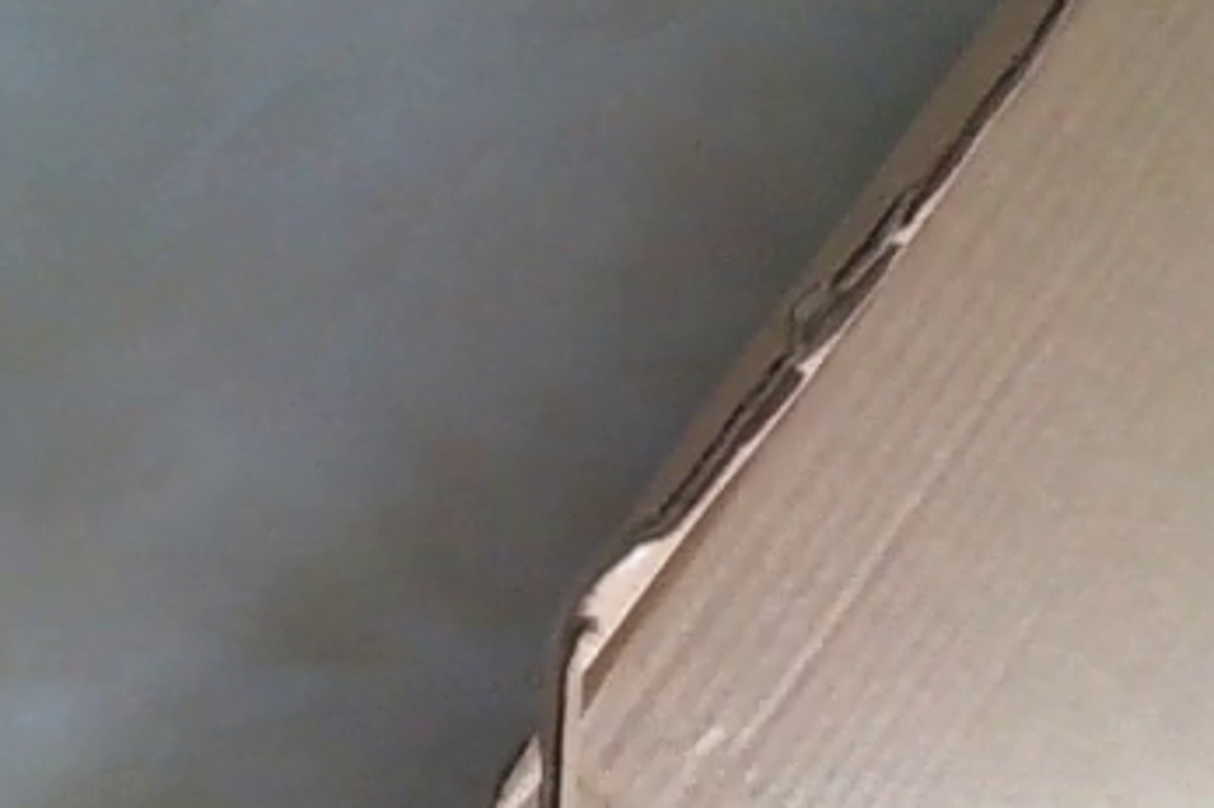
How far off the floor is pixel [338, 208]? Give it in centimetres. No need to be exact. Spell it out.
zero centimetres

